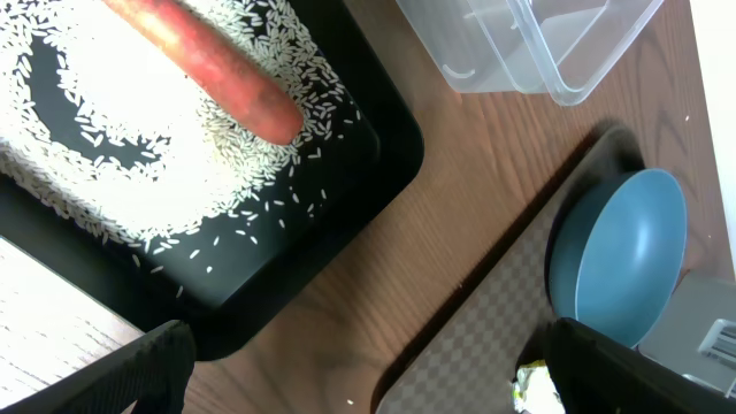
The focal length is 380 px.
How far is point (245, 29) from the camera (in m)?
0.209
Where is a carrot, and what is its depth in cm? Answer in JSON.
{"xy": [244, 91], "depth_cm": 19.0}
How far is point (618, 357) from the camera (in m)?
0.071
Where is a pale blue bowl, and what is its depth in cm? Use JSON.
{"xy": [619, 242], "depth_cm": 42.7}
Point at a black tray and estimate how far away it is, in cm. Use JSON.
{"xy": [231, 300], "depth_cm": 23.2}
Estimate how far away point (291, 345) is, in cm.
26.4
